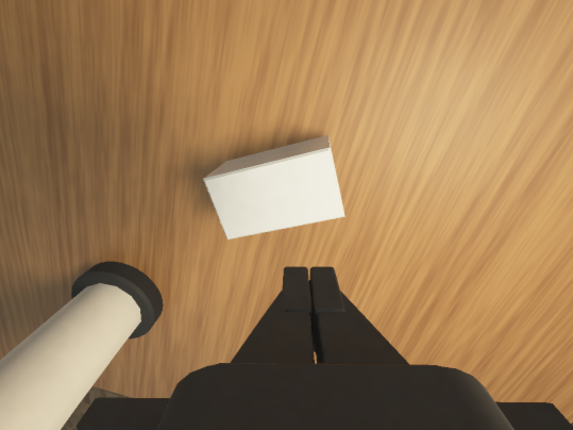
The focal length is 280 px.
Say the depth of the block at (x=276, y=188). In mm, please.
The camera is separated from the block at (x=276, y=188) by 178 millimeters.
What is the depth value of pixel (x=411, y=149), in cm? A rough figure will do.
The distance from the camera to pixel (x=411, y=149) is 21 centimeters.
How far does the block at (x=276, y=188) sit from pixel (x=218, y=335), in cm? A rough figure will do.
Between pixel (x=218, y=335) and the block at (x=276, y=188), the distance is 22 centimeters.
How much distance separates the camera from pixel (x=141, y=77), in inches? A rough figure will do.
Along the camera's viewing axis, pixel (x=141, y=77) is 8 inches out.
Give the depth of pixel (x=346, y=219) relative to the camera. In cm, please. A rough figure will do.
Pixel (x=346, y=219) has a depth from the camera of 24 centimeters.
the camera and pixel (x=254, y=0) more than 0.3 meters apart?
nope
